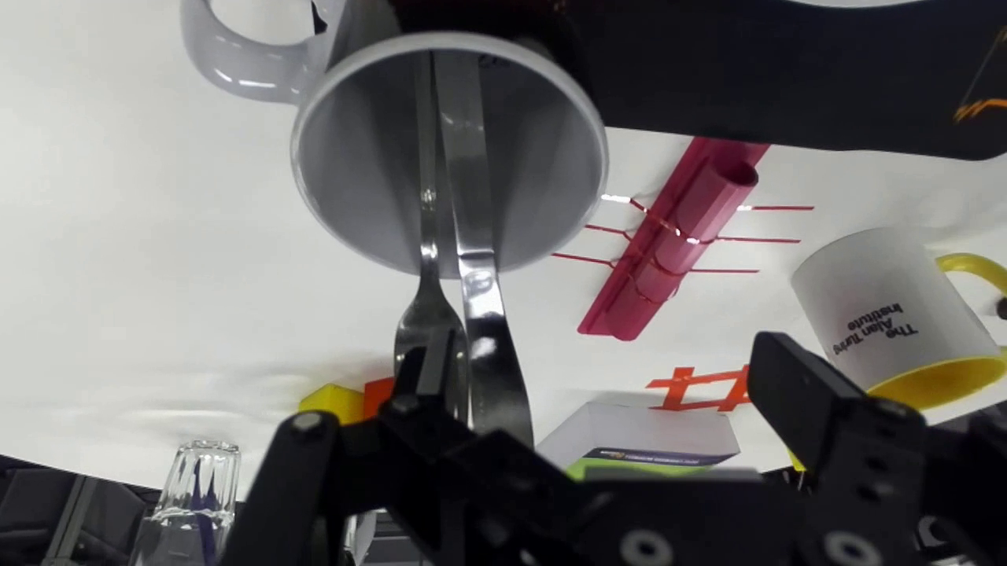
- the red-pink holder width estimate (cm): 3.9
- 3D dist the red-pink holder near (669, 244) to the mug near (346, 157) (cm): 20.9
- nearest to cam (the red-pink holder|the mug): mug
